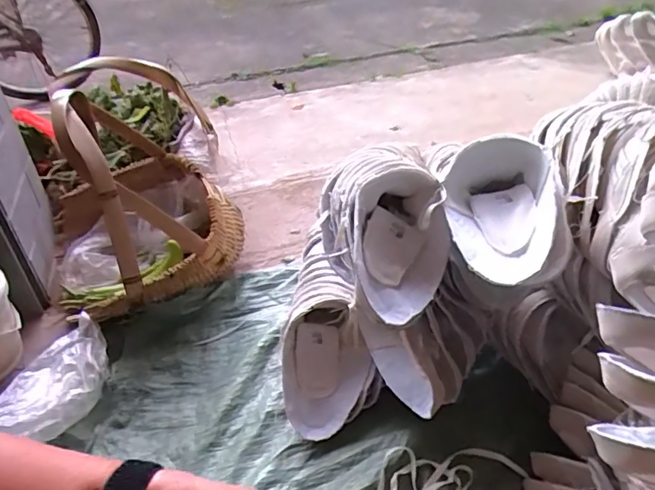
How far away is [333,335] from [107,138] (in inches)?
31.08

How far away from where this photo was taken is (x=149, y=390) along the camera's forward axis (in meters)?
0.910

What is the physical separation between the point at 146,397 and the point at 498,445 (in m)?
0.592

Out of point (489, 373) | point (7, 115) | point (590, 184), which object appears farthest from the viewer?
point (7, 115)

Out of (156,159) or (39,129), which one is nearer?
(156,159)

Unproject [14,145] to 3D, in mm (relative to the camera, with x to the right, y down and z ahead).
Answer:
(-666, -211, 1104)

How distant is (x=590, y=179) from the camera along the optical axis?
0.663 meters

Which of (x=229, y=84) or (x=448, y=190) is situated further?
(x=229, y=84)

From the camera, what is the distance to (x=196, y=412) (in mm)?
888

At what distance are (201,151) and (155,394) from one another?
0.629 m

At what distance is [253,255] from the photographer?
1226 millimetres

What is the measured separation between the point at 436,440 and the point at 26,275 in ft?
2.731

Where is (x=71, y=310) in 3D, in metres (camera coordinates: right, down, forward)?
(-0.513, 0.130, 1.041)

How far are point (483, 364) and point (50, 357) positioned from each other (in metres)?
0.753

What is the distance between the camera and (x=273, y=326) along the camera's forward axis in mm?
1016

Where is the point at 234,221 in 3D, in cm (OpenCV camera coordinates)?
(-19.5, -5.0, 109.3)

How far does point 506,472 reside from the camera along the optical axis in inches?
31.24

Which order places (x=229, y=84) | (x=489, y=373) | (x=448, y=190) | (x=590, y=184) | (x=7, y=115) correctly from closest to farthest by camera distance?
1. (x=590, y=184)
2. (x=448, y=190)
3. (x=489, y=373)
4. (x=7, y=115)
5. (x=229, y=84)

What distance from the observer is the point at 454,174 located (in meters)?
0.723

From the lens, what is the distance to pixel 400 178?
70.4cm

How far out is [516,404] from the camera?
846mm

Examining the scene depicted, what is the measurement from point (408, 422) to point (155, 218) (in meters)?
0.549

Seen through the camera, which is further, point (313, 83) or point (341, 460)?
point (313, 83)
